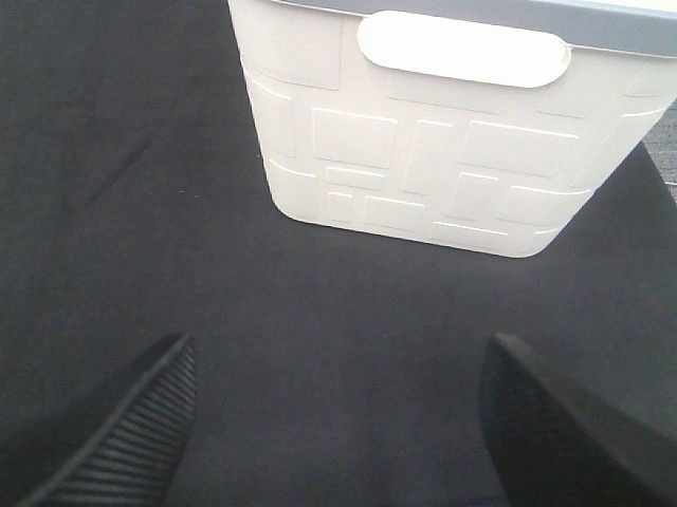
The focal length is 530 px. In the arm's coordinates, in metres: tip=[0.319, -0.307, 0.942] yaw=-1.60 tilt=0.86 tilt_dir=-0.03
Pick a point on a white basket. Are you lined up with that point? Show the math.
White basket: at (444, 138)
Going straight down, the gripper lands at: (328, 465)
Offset right in the picture: about 0.061 m
Offset up in the picture: about 0.153 m
Picture right, in the arm's axes = (cos(yaw), sin(yaw)) = (cos(-1.60), sin(-1.60)) = (-0.029, -1.000)
Picture up, in the arm's axes = (-sin(yaw), cos(yaw)) = (1.000, -0.029)
Move = offset right * picture right + offset up * picture up = 0.061 * (-0.029, -1.000) + 0.153 * (1.000, -0.029) = (0.151, -0.065) m
Target = tip + move = (0.319, -0.307) + (0.151, -0.065) = (0.470, -0.372) m
Length of the move = sqrt(0.151^2 + (-0.065)^2) = 0.164 m
Lined up (within 0.02 m)? 0.164 >= 0.02, so no
